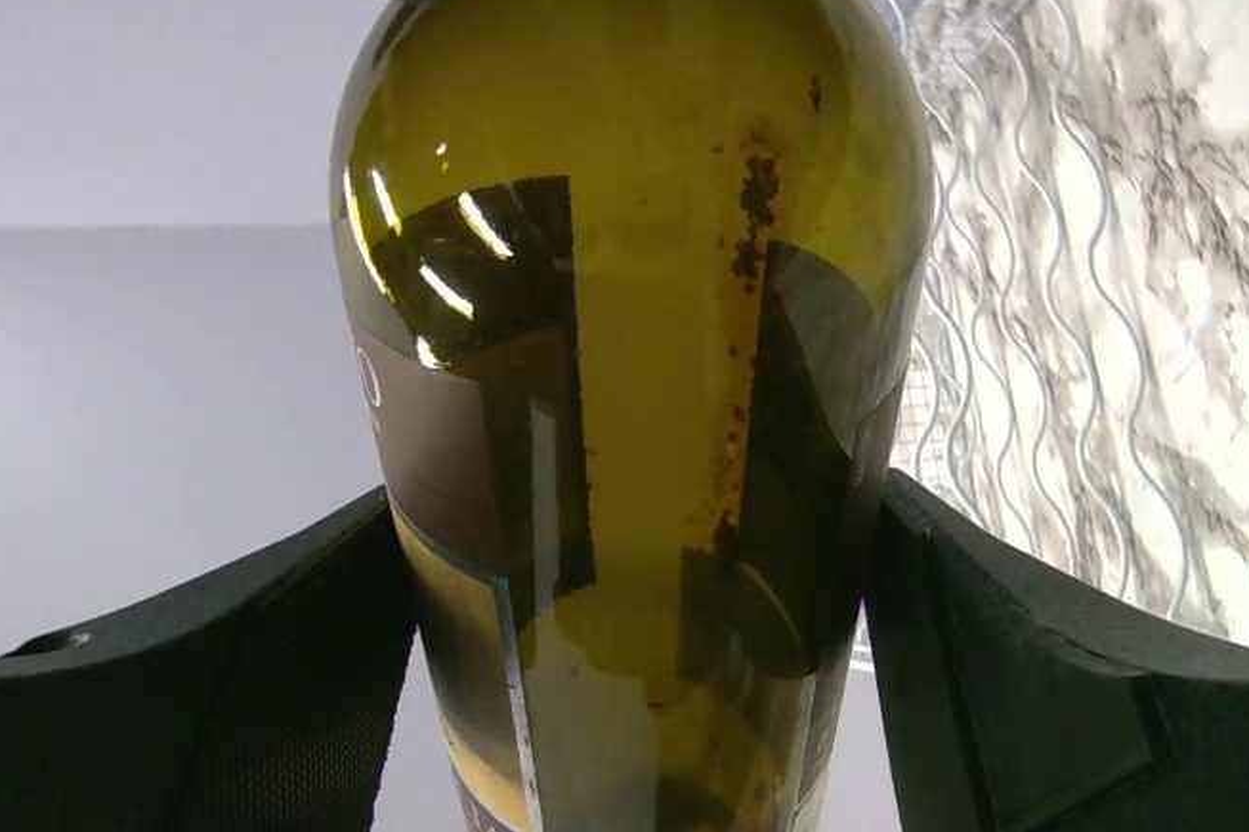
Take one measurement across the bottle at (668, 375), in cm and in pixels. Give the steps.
Real size ≈ 6.2 cm
Opposite edges: (361, 375), (902, 375)
Apparent size = 902 − 361 = 541 px
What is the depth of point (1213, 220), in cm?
37.1
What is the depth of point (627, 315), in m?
0.079
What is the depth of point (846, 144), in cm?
8.1
